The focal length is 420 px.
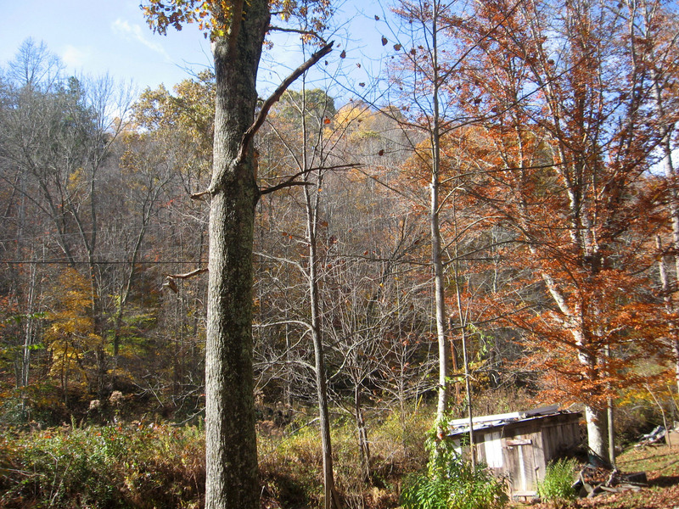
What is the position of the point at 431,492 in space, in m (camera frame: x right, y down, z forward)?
(1.05, 2.71, 4.81)

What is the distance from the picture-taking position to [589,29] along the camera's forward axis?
968 centimetres

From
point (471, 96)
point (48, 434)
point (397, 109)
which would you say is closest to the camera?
point (397, 109)

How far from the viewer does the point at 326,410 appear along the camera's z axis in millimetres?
7000

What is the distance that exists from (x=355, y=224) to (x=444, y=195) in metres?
7.88

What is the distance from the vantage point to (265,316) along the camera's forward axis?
1252cm

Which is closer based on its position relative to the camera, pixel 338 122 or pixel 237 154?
pixel 237 154

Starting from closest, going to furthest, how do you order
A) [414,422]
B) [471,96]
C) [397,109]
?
[397,109], [471,96], [414,422]

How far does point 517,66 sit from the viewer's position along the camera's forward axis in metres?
9.35

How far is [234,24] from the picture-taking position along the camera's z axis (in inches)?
144

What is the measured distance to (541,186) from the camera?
1134 cm

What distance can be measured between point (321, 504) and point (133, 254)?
46.9ft

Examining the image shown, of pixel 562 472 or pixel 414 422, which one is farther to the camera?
pixel 414 422

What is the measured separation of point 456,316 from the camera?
1193cm

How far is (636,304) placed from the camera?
786 centimetres

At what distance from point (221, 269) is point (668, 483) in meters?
10.5

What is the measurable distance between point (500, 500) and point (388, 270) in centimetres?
524

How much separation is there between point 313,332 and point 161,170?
15974 millimetres

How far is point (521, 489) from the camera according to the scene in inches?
393

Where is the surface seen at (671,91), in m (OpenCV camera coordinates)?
(7.61, -3.74, 9.69)

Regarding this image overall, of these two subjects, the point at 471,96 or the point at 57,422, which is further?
the point at 57,422

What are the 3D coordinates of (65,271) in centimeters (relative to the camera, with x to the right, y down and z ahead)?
(-1028, 65, 1588)

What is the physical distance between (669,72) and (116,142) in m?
26.7
